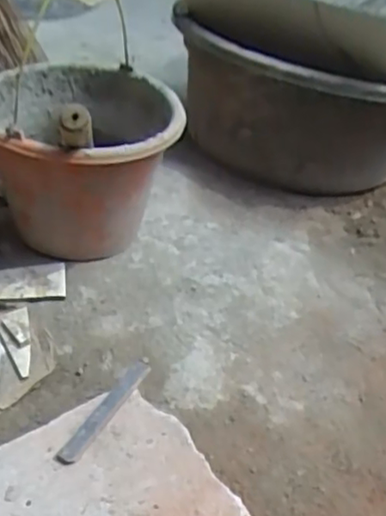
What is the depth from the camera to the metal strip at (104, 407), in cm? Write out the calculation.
Opposite edges: (145, 361), (62, 463)
Actual size across the line of sight ≈ 13.5 cm
Size in pixels = sqrt((145 - 62)^2 + (463 - 361)^2) = 132 px
Focal length ≈ 630 px
Depth = focal length * actual size / size in pixels = 630 * 13.5 / 132 = 64.4 cm
